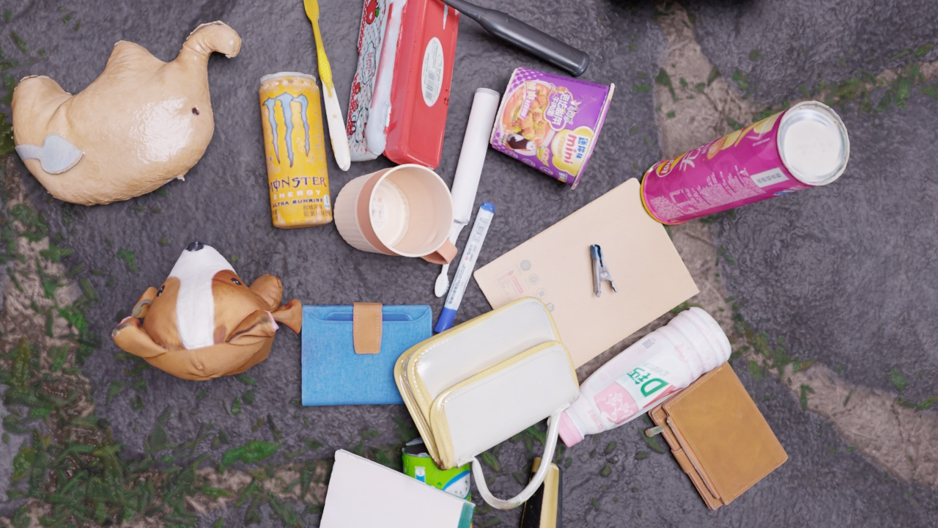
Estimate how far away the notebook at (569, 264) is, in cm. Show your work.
Edges: (492, 308), (649, 214)
Actual size ≈ 19.7 cm
Size in pixels = √((649 − 492)² + (308 − 214)²) = 183 px
Focal length ≈ 670 px
Distance from the camera = focal length × actual size / size in pixels = 670 × 19.7 / 183 = 72.1 cm
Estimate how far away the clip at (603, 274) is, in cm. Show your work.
Edges: (598, 244), (613, 291)
Actual size ≈ 5.2 cm
Size in pixels = √((613 − 598)² + (291 − 244)²) = 49 px
Distance from the camera = focal length × actual size / size in pixels = 670 × 5.2 / 49 = 71.1 cm
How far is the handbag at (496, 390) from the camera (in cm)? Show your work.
Edges: (445, 330), (526, 501)
Actual size ≈ 18.1 cm
Size in pixels = √((526 − 445)² + (501 − 330)²) = 189 px
Distance from the camera = focal length × actual size / size in pixels = 670 × 18.1 / 189 = 64.2 cm
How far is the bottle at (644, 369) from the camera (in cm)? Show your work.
Edges: (558, 433), (719, 326)
Actual size ≈ 20.2 cm
Size in pixels = √((719 − 558)² + (433 − 326)²) = 193 px
Distance from the camera = focal length × actual size / size in pixels = 670 × 20.2 / 193 = 70.1 cm
